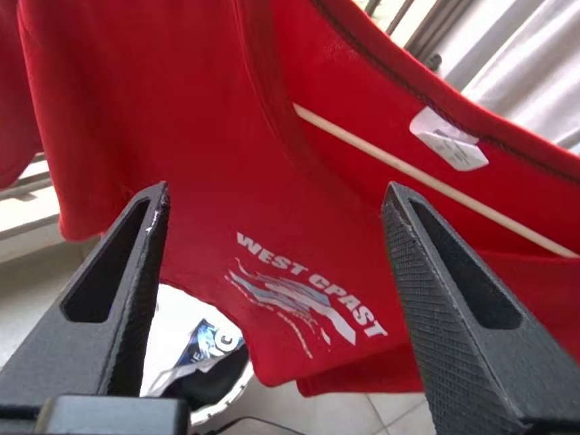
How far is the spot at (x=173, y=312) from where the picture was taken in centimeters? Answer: 85.9 cm
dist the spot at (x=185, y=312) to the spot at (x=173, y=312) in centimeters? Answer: 2.8 cm
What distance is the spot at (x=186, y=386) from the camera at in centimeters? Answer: 84.3 cm
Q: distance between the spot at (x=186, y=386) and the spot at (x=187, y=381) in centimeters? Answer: 1.0 cm
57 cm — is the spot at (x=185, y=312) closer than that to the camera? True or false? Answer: false
